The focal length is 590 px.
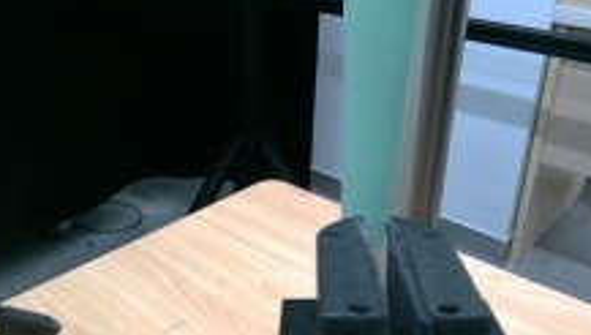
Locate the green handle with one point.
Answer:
(385, 53)

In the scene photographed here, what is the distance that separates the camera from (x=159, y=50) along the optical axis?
5.793 feet

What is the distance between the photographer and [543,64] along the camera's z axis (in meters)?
1.417

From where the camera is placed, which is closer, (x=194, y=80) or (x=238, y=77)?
(x=238, y=77)

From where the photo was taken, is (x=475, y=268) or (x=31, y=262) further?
(x=31, y=262)

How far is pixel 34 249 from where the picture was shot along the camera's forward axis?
170.2 centimetres

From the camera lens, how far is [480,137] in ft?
5.198

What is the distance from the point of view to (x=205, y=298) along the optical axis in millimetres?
565

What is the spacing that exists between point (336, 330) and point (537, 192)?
1671mm

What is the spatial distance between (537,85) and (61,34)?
1.175 m

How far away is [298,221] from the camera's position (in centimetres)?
69.5

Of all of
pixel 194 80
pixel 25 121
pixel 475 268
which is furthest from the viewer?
pixel 194 80

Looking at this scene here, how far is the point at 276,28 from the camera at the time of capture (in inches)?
65.16

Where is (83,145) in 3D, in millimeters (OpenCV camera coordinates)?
(-578, -56, 1662)

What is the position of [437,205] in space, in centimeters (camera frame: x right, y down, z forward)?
(4.3, 1.2, 17.9)

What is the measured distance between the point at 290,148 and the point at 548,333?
1.314 meters

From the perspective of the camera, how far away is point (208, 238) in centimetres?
66.4

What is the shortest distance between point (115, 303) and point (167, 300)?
0.048 m
